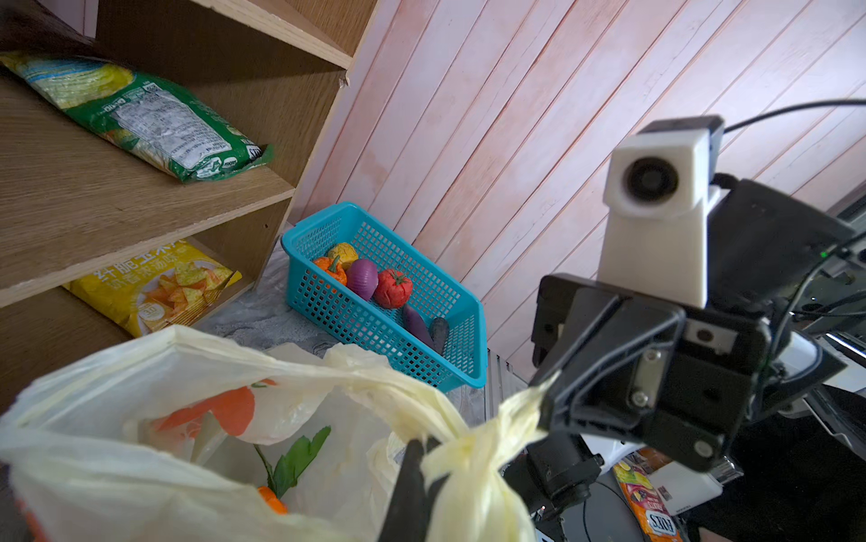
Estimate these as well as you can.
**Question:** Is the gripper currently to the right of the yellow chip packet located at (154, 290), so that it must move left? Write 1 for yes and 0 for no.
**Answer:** 1

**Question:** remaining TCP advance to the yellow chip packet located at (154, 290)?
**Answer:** Roughly 0.224 meters

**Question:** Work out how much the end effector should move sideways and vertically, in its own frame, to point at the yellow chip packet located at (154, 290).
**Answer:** Left by 0.282 meters and down by 0.065 meters

